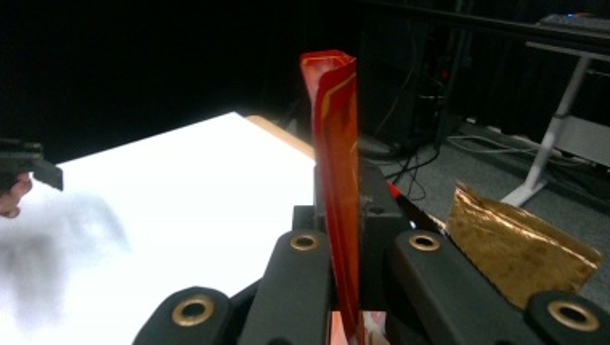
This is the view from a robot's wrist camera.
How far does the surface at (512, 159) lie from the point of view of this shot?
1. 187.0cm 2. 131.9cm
1
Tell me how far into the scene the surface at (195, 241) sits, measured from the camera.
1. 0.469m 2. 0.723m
1
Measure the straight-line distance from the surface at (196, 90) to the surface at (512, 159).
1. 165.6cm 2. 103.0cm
1
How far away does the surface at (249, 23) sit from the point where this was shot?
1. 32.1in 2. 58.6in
2
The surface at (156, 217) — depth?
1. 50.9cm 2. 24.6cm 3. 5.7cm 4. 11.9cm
1
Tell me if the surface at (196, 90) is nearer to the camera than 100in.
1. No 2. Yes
2
